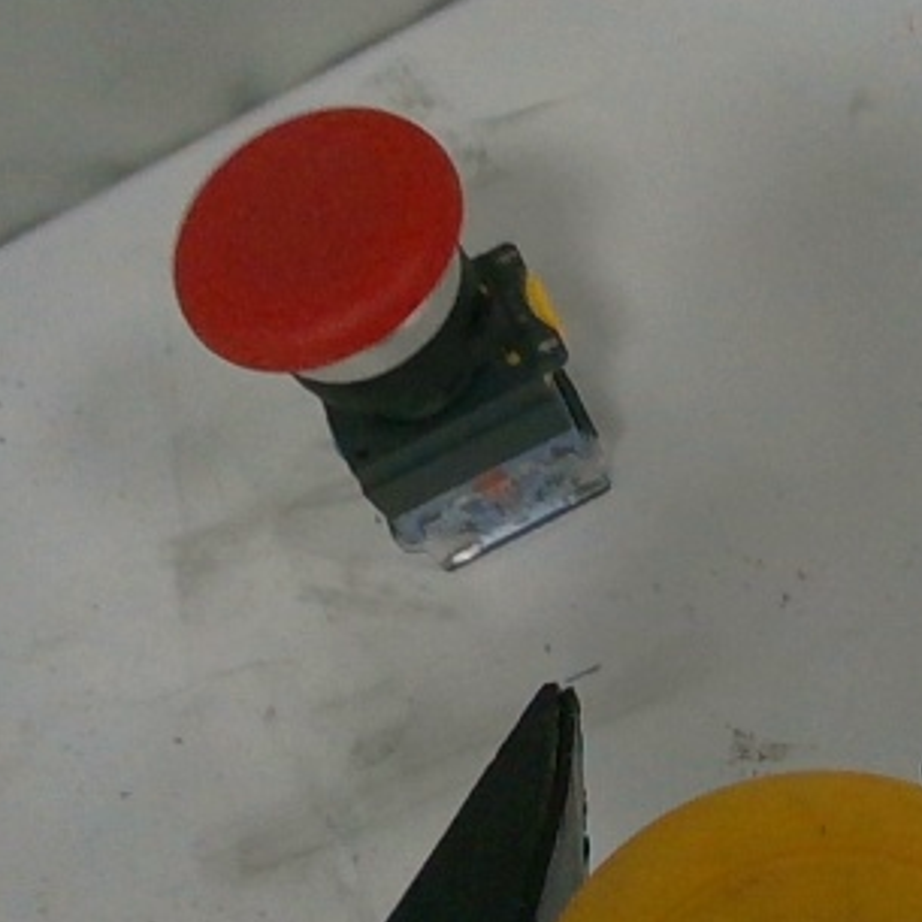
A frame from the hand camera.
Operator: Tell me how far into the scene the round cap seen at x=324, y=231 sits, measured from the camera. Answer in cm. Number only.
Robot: 14.9
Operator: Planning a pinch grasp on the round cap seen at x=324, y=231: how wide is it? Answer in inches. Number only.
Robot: 1.5
